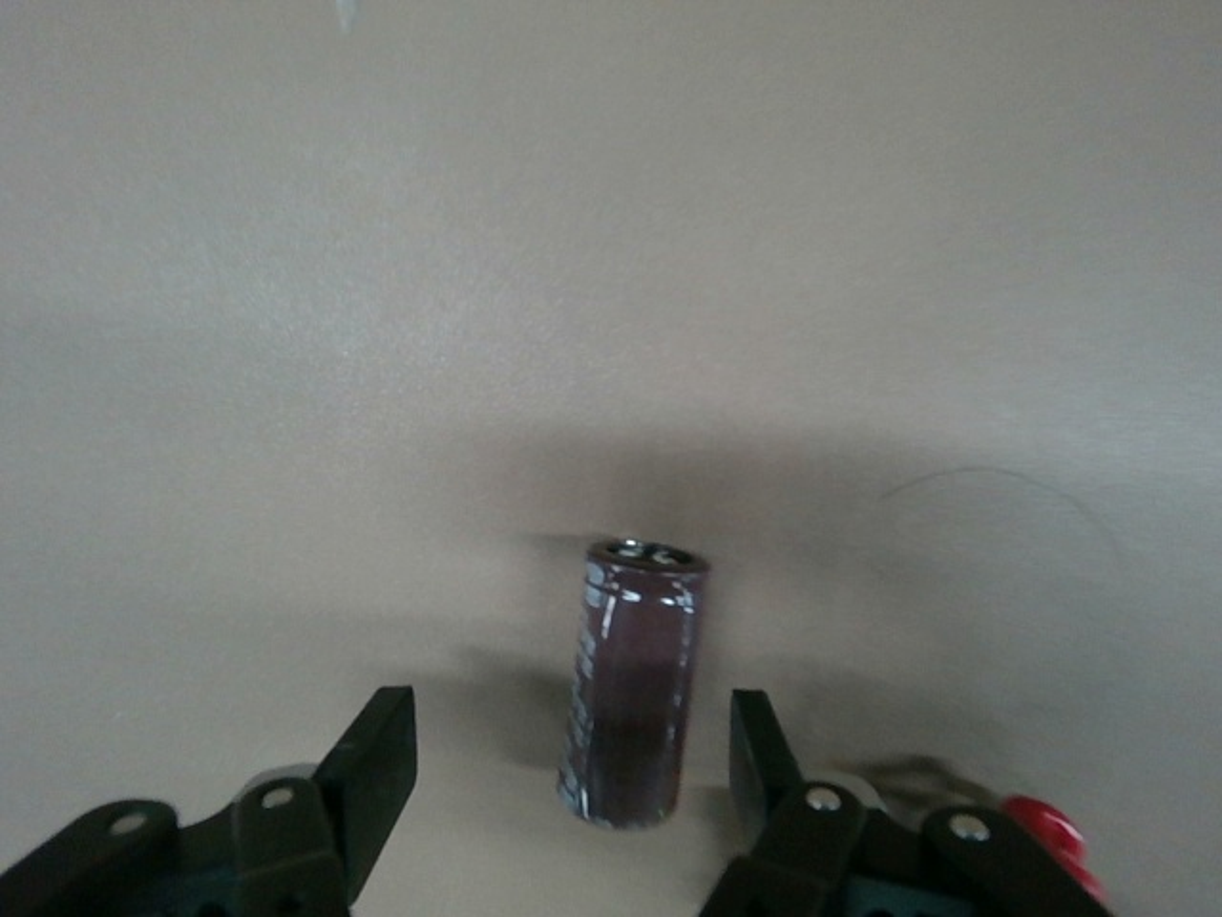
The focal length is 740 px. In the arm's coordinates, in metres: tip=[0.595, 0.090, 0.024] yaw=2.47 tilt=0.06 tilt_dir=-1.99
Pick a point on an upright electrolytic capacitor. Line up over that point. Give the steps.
Upright electrolytic capacitor: at (636, 682)
Where the gripper would land: (573, 731)
Offset right in the image ~ 0.015 m
Offset up in the image ~ 0.013 m
Image right, in the arm's axes = (cos(yaw), sin(yaw)) = (cos(2.47), sin(2.47)) = (-0.783, 0.622)
Image up, in the arm's axes = (-sin(yaw), cos(yaw)) = (-0.622, -0.783)
Move = offset right * image right + offset up * image up = 0.015 * (-0.783, 0.622) + 0.013 * (-0.622, -0.783) = (-0.020, -0.001) m
Goal = tip + move = (0.595, 0.090) + (-0.020, -0.001) = (0.575, 0.089) m
Length of the move = sqrt((-0.020)**2 + (-0.001)**2) = 0.02002 m
Lined up to begin with (within 0.02 m)? 0.02002 >= 0.02, so no
